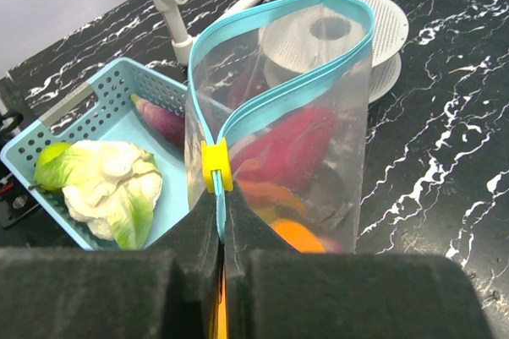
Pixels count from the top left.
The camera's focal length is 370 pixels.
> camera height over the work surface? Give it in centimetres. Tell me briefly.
It's 38.0 centimetres up.
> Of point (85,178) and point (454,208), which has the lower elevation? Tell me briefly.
It's point (454,208).
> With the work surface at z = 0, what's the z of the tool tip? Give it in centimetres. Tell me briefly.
The drop is 25.6 centimetres.
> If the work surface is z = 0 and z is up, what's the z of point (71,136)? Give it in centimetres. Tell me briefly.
It's 3.9 centimetres up.
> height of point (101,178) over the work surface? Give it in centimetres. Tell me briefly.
Its height is 8.8 centimetres.
